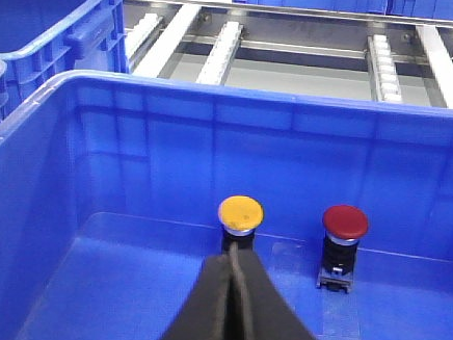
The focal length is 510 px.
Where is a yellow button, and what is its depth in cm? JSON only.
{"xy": [241, 213], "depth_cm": 42.3}
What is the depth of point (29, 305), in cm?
42.1
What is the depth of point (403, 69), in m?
1.008
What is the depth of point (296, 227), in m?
0.492
